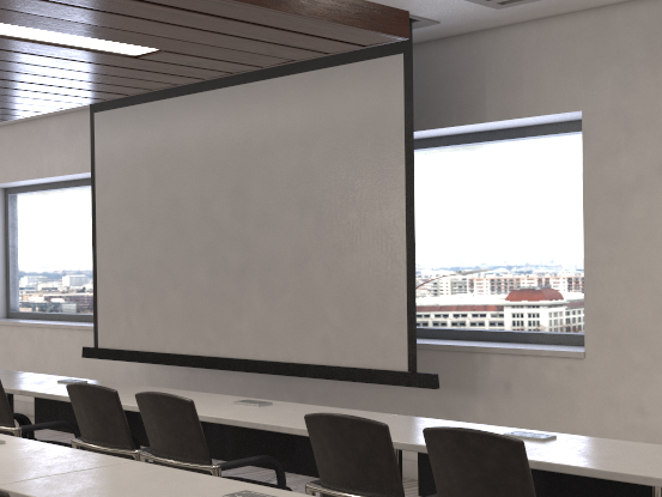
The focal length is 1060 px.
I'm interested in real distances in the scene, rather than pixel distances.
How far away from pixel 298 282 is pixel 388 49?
1.62m

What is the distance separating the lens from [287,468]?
521 centimetres

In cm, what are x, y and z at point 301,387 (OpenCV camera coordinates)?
(-23, 104, 793)

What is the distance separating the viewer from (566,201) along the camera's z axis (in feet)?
22.9

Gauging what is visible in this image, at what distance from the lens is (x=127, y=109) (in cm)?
828

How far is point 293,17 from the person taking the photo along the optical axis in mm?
4328

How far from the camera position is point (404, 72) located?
6.51m

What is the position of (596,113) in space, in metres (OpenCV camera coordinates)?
(1.54, -0.78, 6.40)

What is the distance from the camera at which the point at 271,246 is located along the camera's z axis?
725 cm

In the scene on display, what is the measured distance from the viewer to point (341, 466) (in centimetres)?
381

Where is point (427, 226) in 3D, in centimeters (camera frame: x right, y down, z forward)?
(68, -15, 770)

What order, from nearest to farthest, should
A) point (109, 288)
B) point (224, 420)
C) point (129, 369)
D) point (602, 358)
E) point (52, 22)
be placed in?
point (52, 22) → point (224, 420) → point (602, 358) → point (109, 288) → point (129, 369)

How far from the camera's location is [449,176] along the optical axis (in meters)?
7.58

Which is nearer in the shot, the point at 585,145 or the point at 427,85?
the point at 585,145

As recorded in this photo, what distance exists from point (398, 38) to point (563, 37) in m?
2.05

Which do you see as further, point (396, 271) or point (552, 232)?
point (552, 232)

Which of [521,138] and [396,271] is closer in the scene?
[396,271]

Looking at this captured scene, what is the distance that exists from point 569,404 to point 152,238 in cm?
336

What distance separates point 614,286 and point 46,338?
587 centimetres

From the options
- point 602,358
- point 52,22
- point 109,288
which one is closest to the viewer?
point 52,22

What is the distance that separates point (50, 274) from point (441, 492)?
313 inches

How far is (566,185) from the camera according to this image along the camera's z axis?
699cm

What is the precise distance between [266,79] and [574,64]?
6.66 ft
